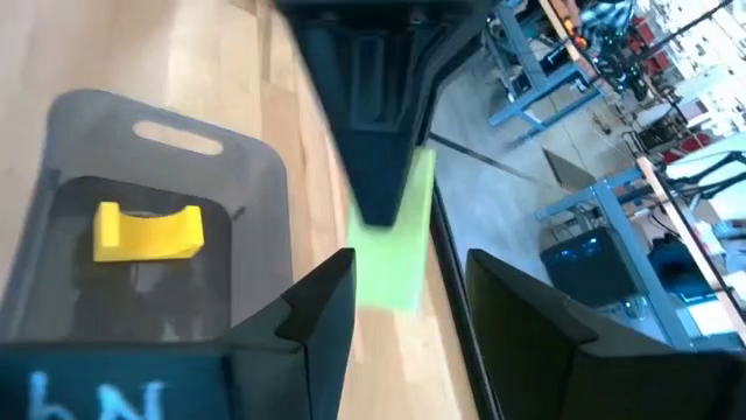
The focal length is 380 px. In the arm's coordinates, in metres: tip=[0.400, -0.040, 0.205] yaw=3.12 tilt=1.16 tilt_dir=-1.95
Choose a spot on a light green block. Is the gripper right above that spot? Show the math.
Light green block: at (392, 246)
Going straight down, the gripper lands at: (177, 404)
Gap right in the image ~ 0.014 m
Gap up in the image ~ 0.027 m
Image right, in the arm's axes = (cos(yaw), sin(yaw)) = (cos(3.12), sin(3.12)) = (-1.000, 0.022)
Image up, in the arm's axes = (-sin(yaw), cos(yaw)) = (-0.022, -1.000)
Move = gap right * image right + gap up * image up = 0.014 * (-1.000, 0.022) + 0.027 * (-0.022, -1.000) = (-0.015, -0.027) m
New position = tip + move = (0.400, -0.040) + (-0.015, -0.027) = (0.385, -0.067) m
Distance to move = sqrt((-0.015)**2 + (-0.027)**2) = 0.031 m
Lined up (within 0.02 m)? 0.031 >= 0.02, so no
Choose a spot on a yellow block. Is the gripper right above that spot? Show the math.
Yellow block: at (133, 238)
Going straight down, the gripper lands at: (177, 404)
Gap right in the image ~ -0.065 m
Gap up in the image ~ 0.091 m
Image right, in the arm's axes = (cos(yaw), sin(yaw)) = (cos(3.12), sin(3.12)) = (-1.000, 0.022)
Image up, in the arm's axes = (-sin(yaw), cos(yaw)) = (-0.022, -1.000)
Move = gap right * image right + gap up * image up = -0.065 * (-1.000, 0.022) + 0.091 * (-0.022, -1.000) = (0.063, -0.092) m
New position = tip + move = (0.400, -0.040) + (0.063, -0.092) = (0.463, -0.132) m
Distance to move = sqrt(0.063**2 + (-0.092)**2) = 0.112 m
Lined up (within 0.02 m)? 0.112 >= 0.02, so no
